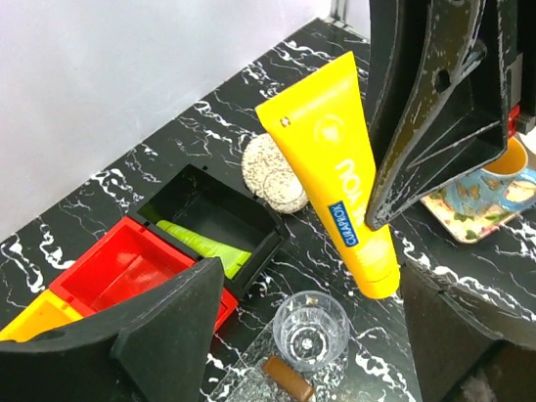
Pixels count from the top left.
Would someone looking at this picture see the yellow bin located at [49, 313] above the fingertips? no
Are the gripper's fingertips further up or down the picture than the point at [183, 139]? down
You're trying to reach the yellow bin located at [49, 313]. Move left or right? left
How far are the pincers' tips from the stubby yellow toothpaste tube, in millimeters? 59 mm
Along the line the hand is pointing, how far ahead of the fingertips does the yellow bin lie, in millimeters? 121 mm
